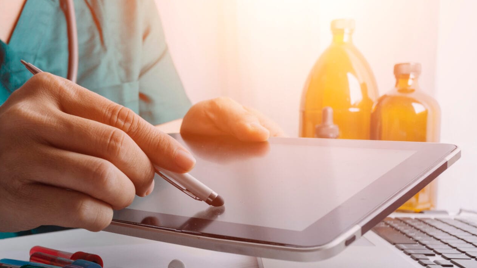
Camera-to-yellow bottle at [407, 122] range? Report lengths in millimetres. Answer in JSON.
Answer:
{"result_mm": 680}
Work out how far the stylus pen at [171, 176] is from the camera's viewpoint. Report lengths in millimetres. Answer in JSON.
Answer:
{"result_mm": 370}
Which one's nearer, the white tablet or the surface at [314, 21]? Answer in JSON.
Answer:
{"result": "white tablet"}
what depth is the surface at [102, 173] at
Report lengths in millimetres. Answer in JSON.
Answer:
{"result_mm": 342}
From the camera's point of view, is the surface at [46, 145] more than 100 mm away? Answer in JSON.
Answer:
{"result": true}
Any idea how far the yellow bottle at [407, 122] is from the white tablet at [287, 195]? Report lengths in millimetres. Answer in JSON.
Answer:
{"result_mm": 357}
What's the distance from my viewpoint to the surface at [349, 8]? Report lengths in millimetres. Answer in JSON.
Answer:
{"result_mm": 942}
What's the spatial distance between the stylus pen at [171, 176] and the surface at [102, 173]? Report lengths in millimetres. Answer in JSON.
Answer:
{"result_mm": 43}
